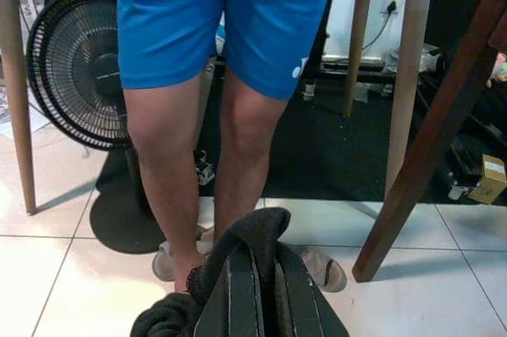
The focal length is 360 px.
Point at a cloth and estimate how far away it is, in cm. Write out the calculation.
Pixel: (167, 35)
Endpoints: (119, 49), (310, 49)
Apparent size = 310 - 119 = 191 px
Actual size: about 28.4 cm
Depth = focal length * actual size / apparent size = 360 * 28.4 / 191 = 53.5 cm
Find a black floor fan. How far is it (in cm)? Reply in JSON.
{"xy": [73, 40], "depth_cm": 71.7}
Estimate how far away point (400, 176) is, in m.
0.696
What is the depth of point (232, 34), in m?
0.547
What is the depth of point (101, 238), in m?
0.976
